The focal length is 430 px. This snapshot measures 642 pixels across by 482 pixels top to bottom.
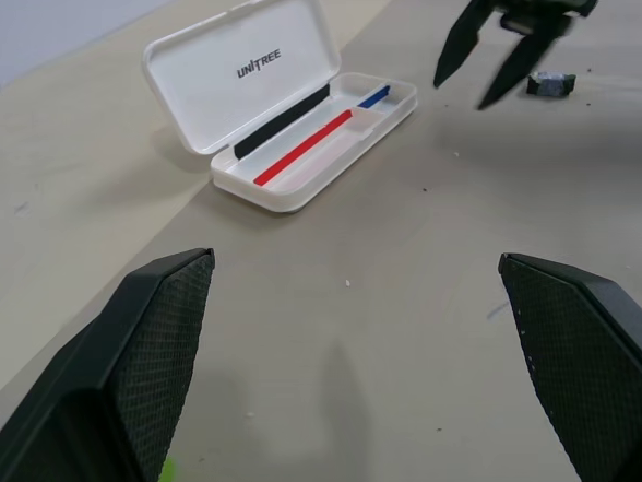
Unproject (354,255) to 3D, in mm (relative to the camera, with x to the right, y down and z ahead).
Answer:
(20, 9, 261)

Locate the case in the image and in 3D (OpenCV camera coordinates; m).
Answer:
(241, 72), at (-0.061, -0.129, 0.329)

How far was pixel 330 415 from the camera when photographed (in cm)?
19.7

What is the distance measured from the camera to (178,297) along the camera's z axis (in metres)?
0.08

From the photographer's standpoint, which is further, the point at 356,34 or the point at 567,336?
the point at 356,34

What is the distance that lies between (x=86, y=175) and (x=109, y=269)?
13.7 cm

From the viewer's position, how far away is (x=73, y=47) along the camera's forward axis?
598 millimetres

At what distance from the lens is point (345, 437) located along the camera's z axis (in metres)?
0.19

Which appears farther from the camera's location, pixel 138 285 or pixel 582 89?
pixel 582 89

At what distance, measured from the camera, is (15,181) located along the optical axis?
39.3cm

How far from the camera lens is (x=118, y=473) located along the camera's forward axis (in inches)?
2.52

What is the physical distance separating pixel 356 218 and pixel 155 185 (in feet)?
0.59

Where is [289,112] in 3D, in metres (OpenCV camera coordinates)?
(-0.026, -0.110, 0.365)

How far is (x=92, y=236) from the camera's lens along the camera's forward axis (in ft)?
1.06

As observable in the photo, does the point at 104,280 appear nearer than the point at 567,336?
No

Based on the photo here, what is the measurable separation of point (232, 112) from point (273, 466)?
24.9 cm

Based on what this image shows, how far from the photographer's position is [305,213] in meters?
0.30

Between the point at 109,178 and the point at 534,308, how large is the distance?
37.6 centimetres
